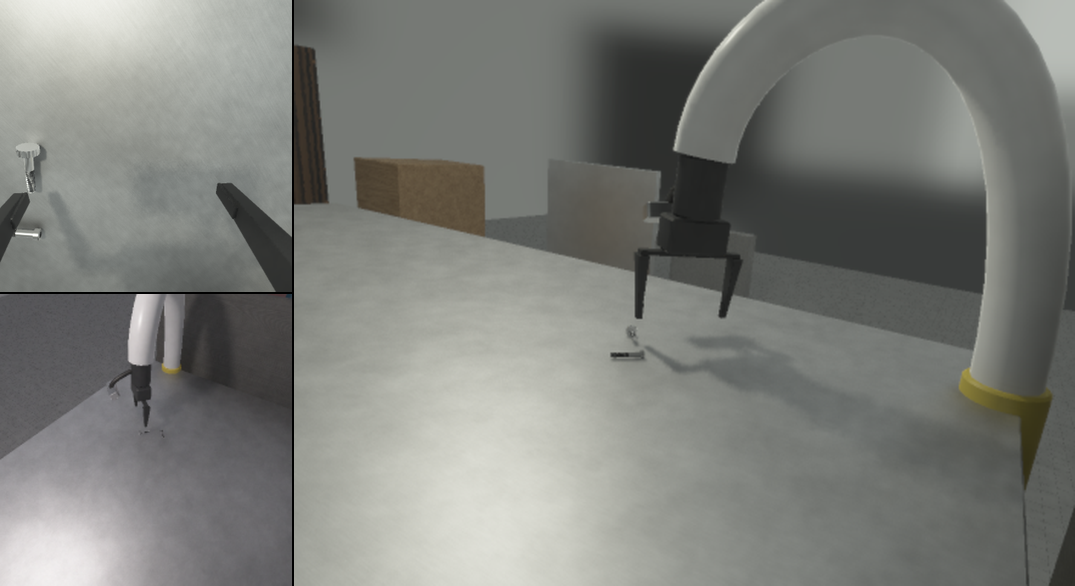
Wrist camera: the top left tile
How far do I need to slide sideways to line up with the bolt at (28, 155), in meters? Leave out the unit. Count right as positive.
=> -0.058
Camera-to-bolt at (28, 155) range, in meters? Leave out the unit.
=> 0.141
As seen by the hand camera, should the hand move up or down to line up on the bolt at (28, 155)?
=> up
